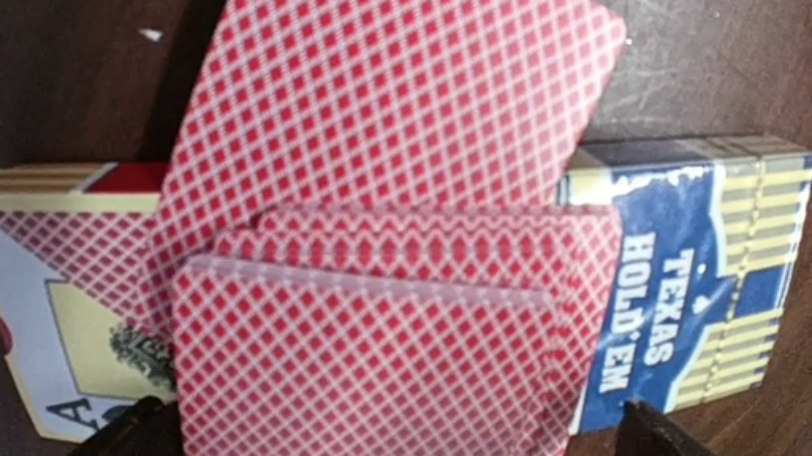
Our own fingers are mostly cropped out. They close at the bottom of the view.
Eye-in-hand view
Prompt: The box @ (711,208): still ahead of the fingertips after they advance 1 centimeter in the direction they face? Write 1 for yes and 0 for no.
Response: 1

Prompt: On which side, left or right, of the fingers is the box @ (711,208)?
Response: Right

